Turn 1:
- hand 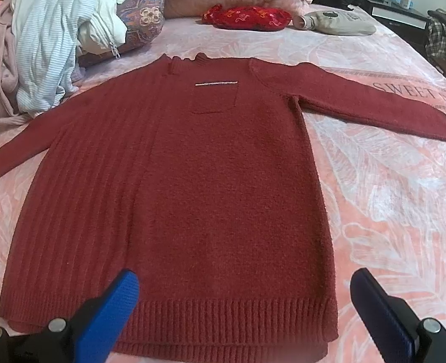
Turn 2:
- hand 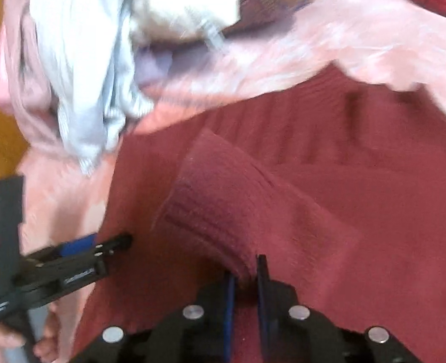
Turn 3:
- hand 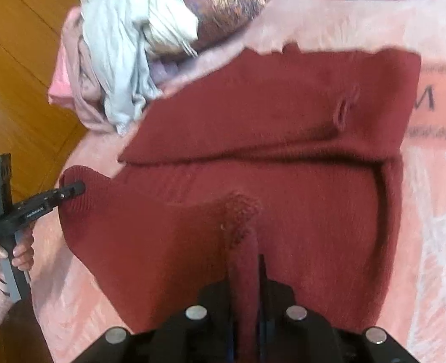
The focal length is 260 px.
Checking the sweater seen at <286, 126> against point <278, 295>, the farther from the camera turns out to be the sweater seen at <286, 126>.
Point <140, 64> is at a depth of 536 millimetres.
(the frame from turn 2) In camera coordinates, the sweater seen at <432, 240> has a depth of 131 millimetres.
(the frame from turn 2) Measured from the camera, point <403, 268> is 134 millimetres away.
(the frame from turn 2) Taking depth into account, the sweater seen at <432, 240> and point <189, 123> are 259 millimetres apart.
